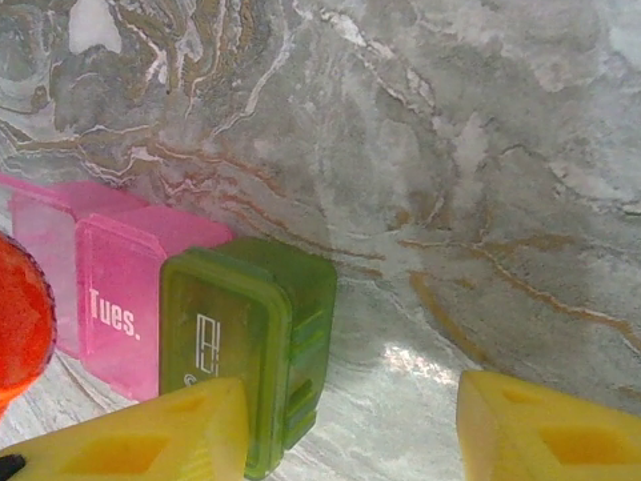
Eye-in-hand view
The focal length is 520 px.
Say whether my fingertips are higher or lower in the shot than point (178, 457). higher
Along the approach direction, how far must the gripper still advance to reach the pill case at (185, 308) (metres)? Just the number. 0.010
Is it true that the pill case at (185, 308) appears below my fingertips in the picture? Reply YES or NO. NO
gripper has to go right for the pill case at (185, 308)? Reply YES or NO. NO
